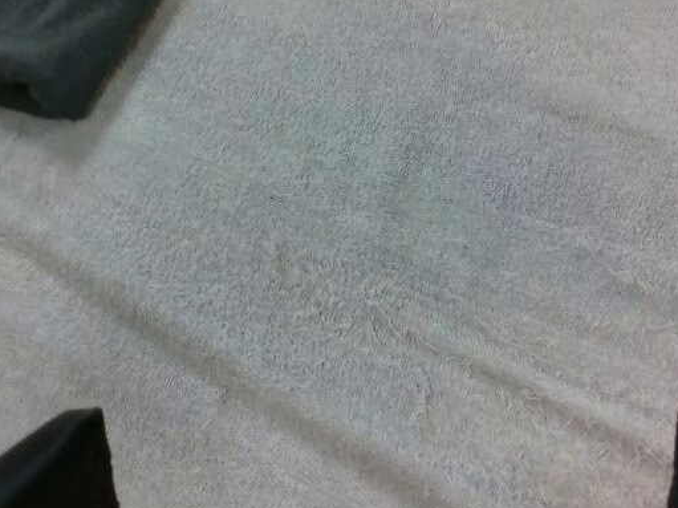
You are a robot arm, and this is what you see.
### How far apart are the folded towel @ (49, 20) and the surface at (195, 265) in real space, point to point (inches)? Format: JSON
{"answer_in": 9}

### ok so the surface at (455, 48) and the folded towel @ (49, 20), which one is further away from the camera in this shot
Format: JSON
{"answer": "folded towel @ (49, 20)"}

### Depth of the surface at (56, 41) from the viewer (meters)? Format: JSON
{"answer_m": 0.56}

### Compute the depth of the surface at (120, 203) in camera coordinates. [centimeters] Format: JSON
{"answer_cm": 52}

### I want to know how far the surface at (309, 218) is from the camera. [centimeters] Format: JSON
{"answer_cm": 47}

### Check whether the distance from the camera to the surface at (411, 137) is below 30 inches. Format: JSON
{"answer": true}

